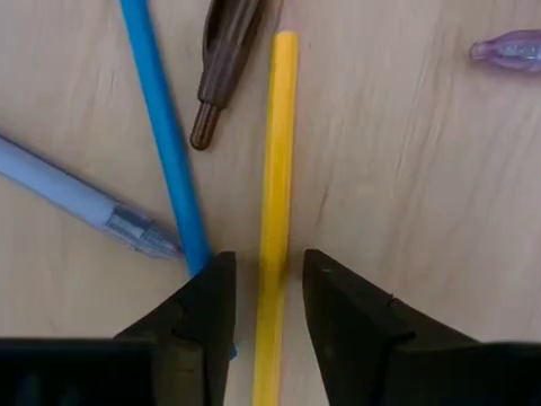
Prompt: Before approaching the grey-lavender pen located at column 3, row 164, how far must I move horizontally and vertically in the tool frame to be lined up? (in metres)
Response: left: 0.077 m; up: 0.031 m

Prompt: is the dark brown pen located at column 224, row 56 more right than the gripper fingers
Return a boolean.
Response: false

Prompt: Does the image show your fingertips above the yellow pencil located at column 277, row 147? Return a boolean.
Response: false

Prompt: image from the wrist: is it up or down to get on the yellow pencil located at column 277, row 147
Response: up

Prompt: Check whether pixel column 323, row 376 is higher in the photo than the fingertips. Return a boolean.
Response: false

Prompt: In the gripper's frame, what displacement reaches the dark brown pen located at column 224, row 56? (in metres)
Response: left: 0.013 m; up: 0.060 m; forward: 0.013 m

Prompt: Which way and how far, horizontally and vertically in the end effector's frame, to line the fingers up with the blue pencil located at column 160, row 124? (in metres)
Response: left: 0.031 m; up: 0.042 m

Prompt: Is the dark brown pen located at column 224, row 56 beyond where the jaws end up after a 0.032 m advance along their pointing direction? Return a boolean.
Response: false

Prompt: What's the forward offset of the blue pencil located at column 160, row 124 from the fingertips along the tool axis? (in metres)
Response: 0.008 m

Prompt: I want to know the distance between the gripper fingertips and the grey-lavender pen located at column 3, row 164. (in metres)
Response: 0.083 m

